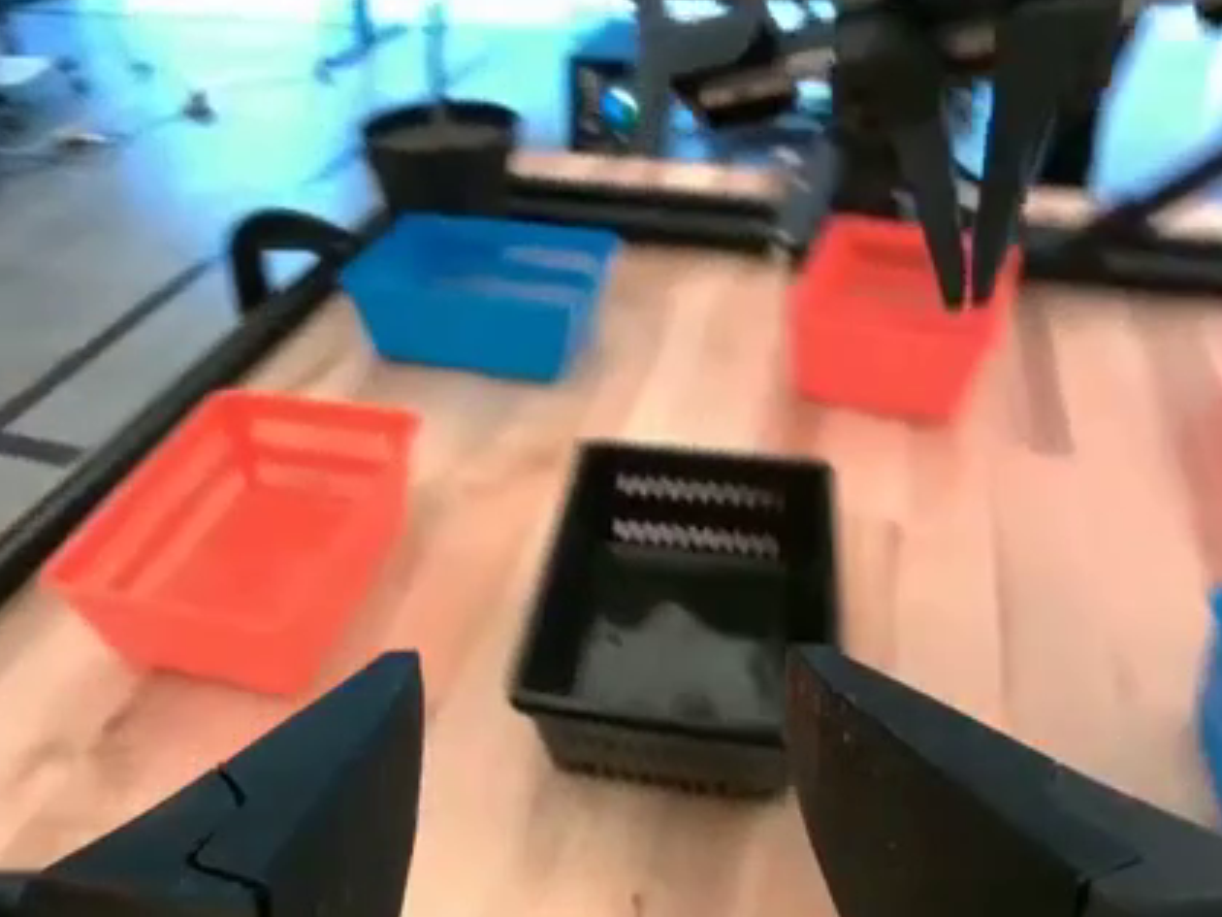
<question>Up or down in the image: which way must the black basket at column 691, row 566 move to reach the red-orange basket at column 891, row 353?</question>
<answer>up</answer>
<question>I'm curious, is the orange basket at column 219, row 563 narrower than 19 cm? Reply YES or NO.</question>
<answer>YES</answer>
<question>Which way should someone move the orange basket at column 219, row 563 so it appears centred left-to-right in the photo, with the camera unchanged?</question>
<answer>right</answer>
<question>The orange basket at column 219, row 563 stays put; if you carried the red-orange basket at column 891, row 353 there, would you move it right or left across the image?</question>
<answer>left</answer>
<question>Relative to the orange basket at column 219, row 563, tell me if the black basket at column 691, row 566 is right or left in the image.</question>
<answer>right</answer>
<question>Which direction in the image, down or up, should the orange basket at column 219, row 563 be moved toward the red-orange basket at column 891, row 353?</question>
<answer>up</answer>
